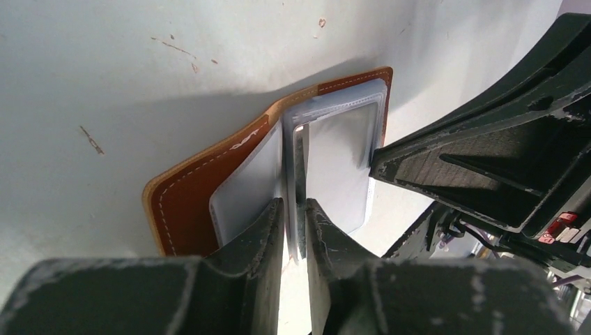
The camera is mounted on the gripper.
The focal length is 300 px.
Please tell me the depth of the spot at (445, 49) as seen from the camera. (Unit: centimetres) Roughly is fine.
24cm

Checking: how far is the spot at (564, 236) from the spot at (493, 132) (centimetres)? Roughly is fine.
6cm

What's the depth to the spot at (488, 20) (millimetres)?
275mm

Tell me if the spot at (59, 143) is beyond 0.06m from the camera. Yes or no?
Yes

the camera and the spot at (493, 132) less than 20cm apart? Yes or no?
Yes

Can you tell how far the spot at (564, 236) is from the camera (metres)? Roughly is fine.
0.15m

